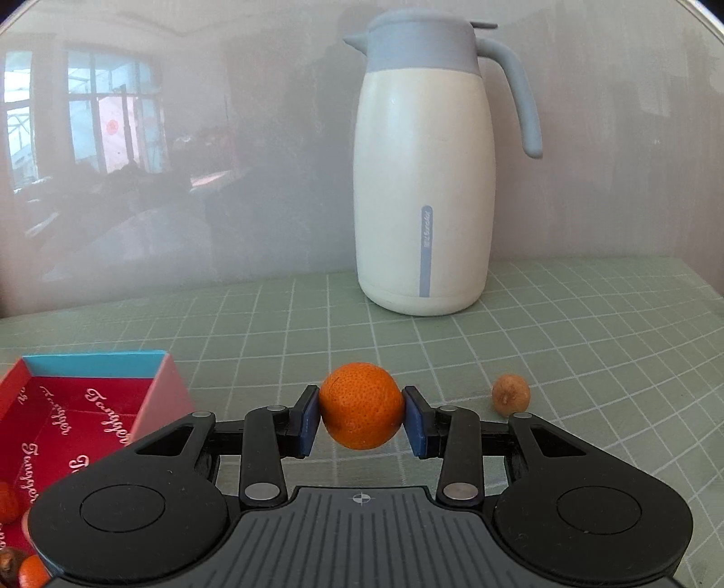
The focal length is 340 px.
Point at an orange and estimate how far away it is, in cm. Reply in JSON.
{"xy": [360, 405], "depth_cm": 12.0}
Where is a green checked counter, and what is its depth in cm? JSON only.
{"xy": [565, 362], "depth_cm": 22.7}
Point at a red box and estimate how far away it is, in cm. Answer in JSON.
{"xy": [91, 407], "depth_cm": 19.0}
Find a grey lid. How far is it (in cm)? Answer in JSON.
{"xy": [422, 45], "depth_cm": 18.7}
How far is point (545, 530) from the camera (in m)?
0.044
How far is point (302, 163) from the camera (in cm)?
32.9
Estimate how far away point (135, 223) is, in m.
0.338
